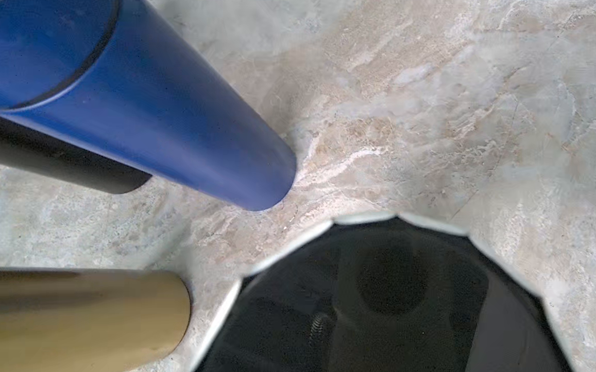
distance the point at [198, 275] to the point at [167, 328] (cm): 4
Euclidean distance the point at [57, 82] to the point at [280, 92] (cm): 21
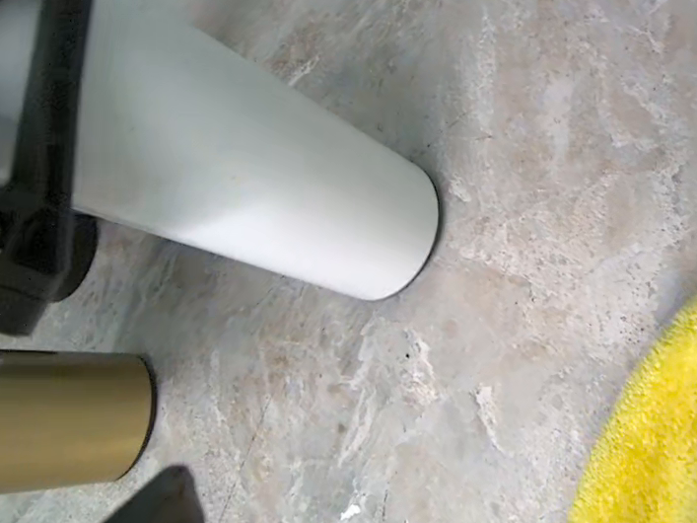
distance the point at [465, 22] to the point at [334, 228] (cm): 13
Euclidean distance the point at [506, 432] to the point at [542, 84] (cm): 14
